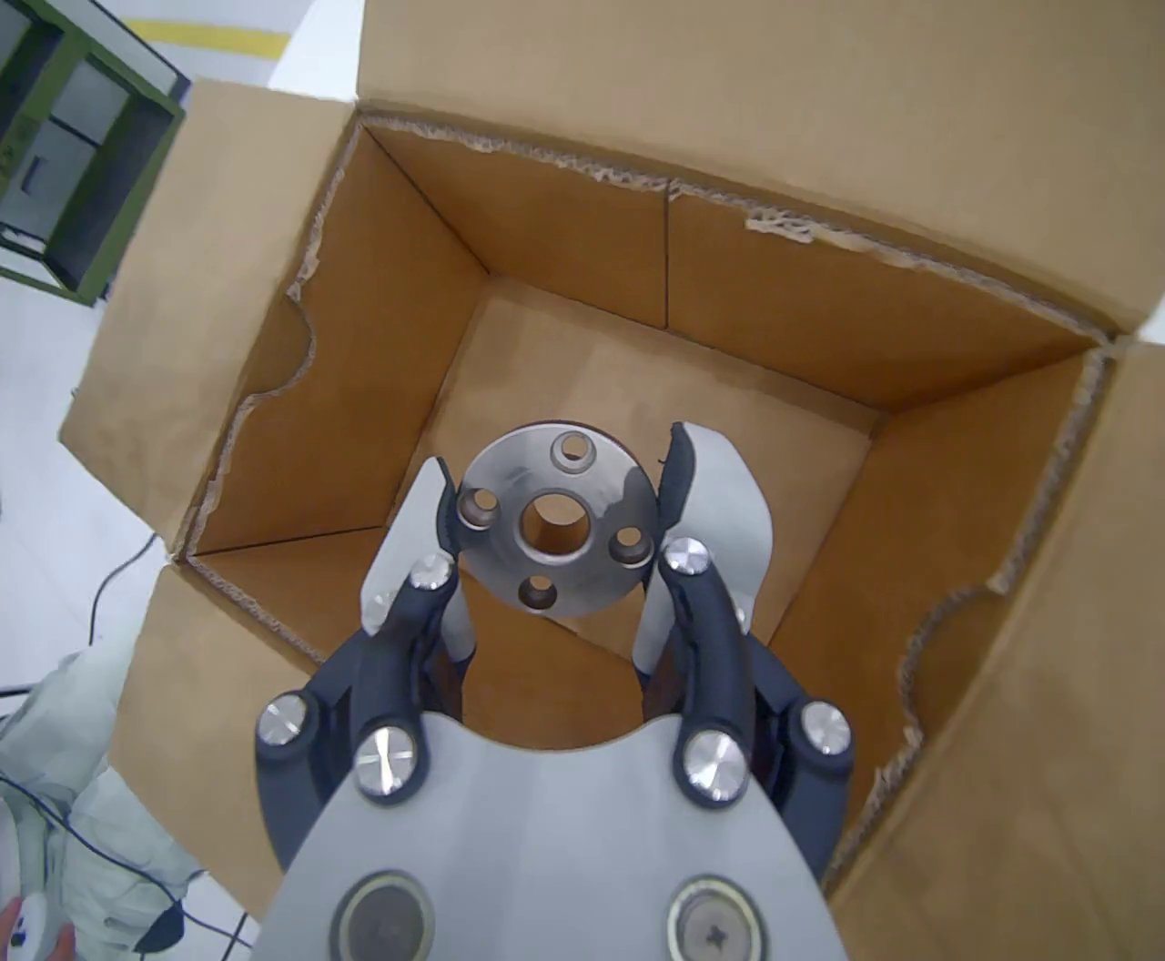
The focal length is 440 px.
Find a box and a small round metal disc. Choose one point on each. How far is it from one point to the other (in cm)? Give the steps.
Box: at (867, 241), depth ≈ 13.1 cm
Small round metal disc: at (535, 461), depth ≈ 11.4 cm
Gap in the image plane ≈ 12.7 cm
Depth gap = 13.1 - 11.4 = 1.7 cm
Distance = √(gap in the image plane² + depth gap²) = √(12.7² + 1.7²) = 12.8 cm
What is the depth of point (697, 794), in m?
0.052
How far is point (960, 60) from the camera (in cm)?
10.3
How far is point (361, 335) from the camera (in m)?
0.245
